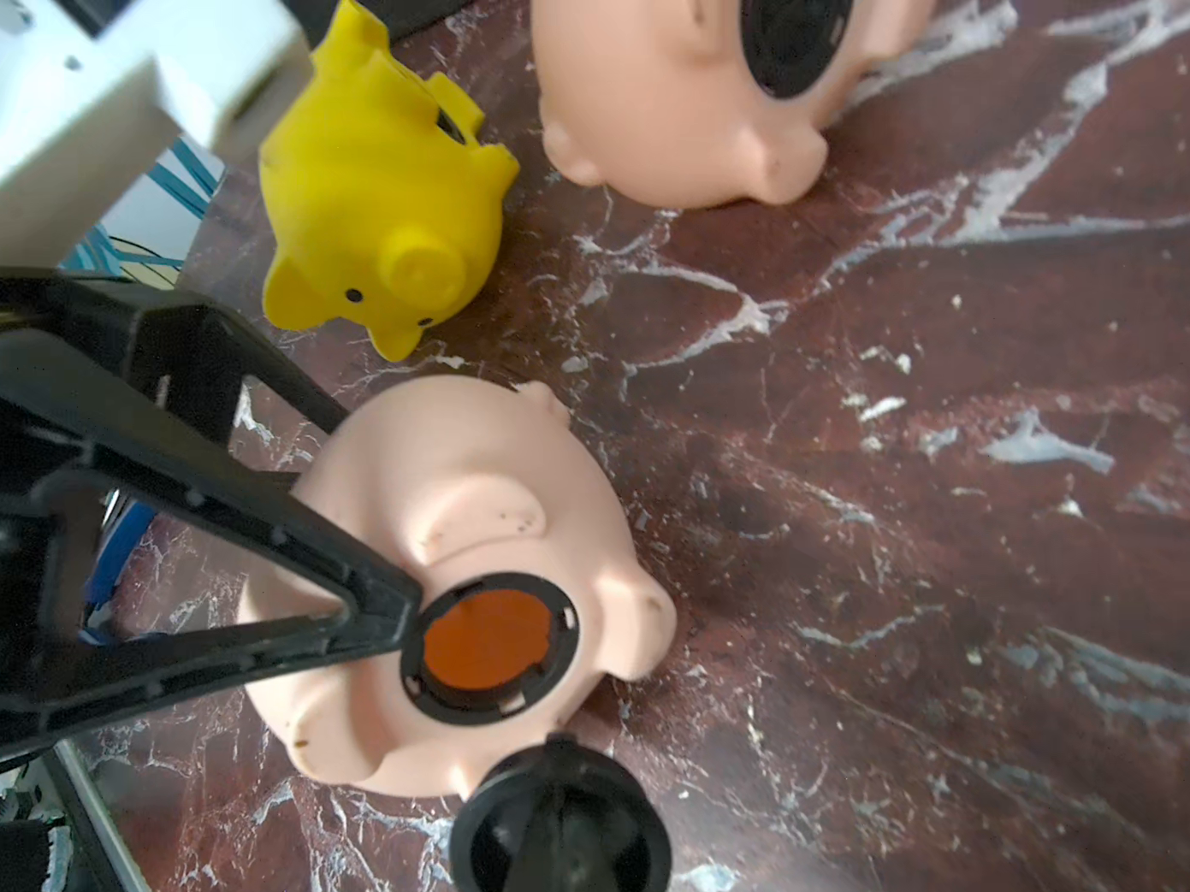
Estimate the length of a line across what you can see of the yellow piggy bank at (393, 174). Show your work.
Physical span ≈ 13.1 cm
Edges: (312, 326), (446, 77)
Apparent span = √((446 - 312)² + (326 - 77)²) = 283 px
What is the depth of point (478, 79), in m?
0.348
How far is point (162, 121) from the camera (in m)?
0.124
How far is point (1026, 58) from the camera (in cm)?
17.9
